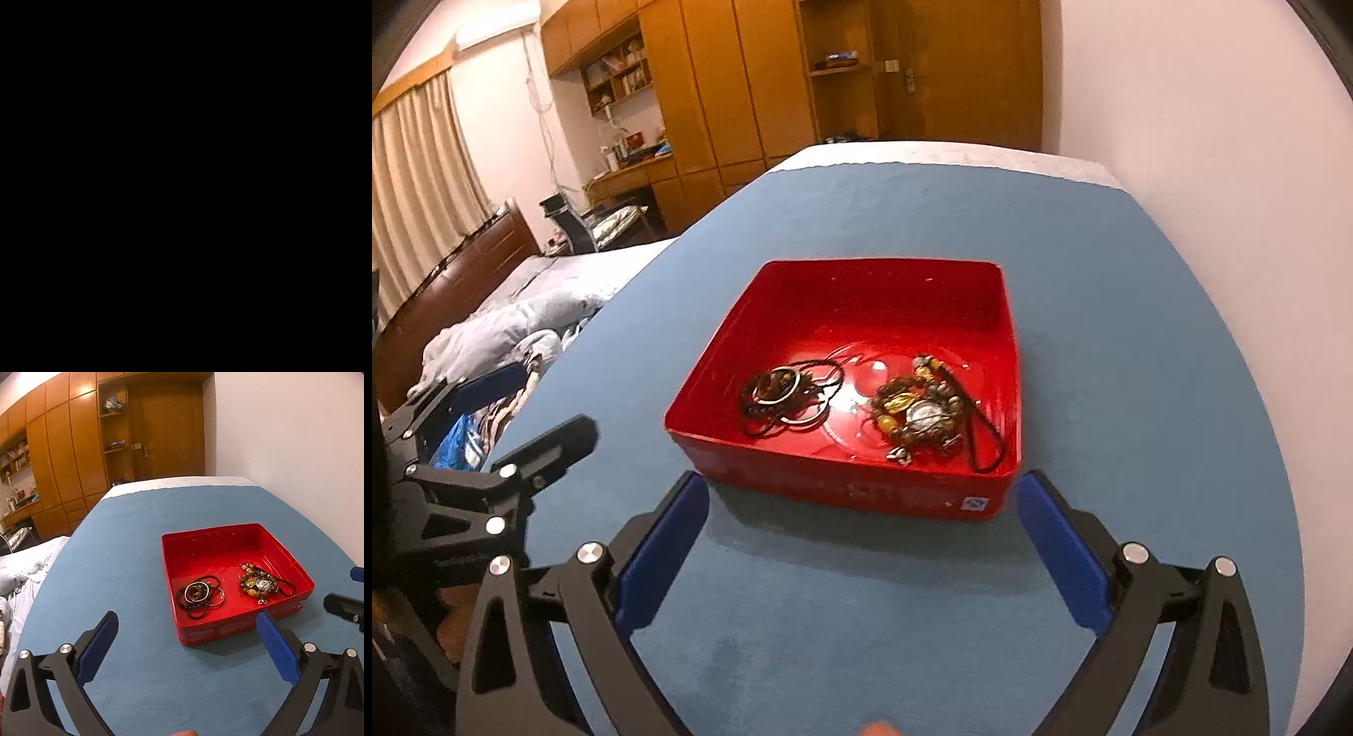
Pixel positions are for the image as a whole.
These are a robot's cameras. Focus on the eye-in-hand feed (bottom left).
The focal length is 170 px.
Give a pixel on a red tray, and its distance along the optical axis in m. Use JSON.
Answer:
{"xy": [285, 551], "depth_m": 0.313}

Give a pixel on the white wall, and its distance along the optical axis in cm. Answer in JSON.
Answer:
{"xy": [299, 442], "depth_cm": 55.0}

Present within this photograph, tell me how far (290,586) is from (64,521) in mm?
2592

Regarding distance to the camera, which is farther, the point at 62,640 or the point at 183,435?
the point at 183,435

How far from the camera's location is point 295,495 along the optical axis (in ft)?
2.337

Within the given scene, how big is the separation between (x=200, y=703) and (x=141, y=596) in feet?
0.733

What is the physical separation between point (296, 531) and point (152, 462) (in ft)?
7.701

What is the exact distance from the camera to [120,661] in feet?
0.717

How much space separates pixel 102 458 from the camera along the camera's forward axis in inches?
64.20

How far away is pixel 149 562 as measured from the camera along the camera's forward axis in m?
0.405

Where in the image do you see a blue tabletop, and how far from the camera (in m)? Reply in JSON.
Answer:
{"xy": [131, 568], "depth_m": 0.392}

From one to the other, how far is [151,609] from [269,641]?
0.807ft

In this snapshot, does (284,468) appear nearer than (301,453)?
No

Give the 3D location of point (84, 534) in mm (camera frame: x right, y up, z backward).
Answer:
(-360, 76, -558)

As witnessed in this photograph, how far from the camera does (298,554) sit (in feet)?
1.305

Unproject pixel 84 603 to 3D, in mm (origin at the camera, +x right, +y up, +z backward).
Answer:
(-208, -102, -313)

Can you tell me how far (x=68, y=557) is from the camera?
0.449 meters

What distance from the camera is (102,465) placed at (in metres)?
1.683

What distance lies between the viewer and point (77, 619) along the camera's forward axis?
28.1cm

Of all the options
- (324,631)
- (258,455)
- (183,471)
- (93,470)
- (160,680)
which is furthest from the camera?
(183,471)
